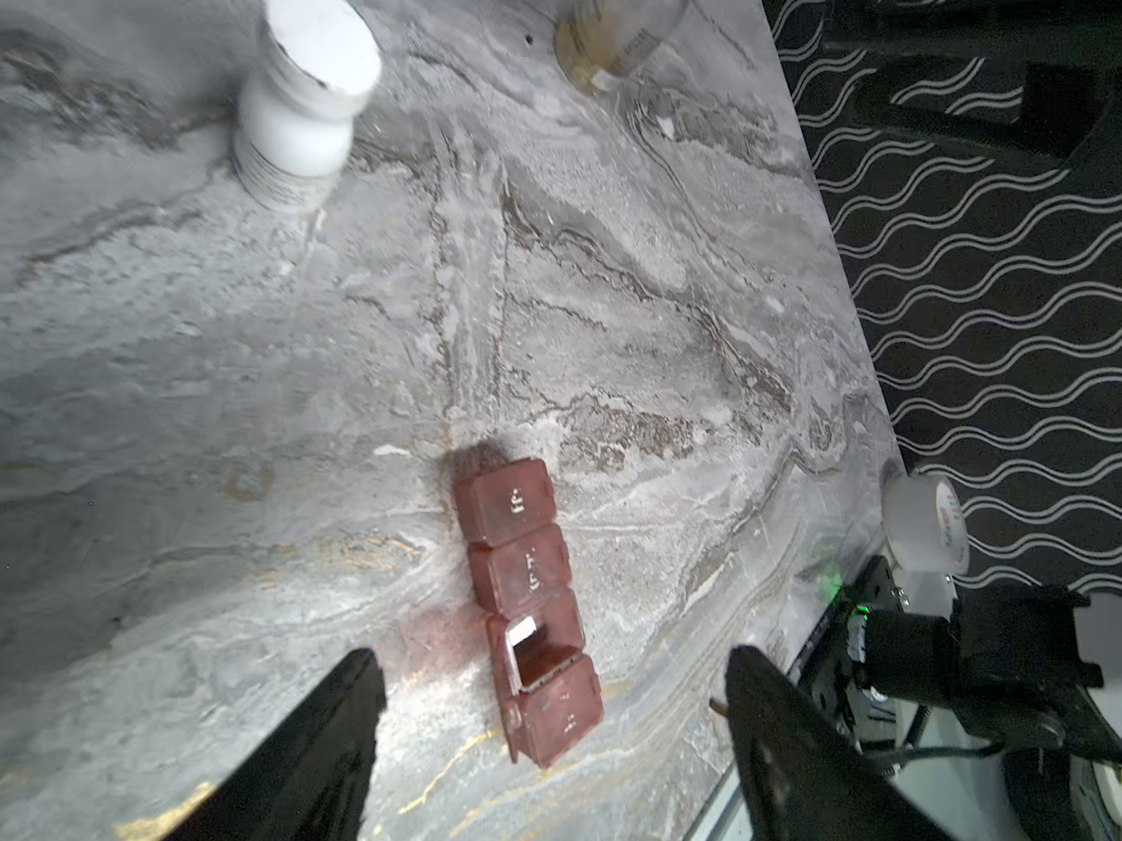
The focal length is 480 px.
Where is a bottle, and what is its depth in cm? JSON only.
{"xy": [314, 72], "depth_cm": 13.3}
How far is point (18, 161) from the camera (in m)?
0.146
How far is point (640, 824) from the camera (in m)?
0.246
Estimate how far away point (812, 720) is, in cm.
7.5
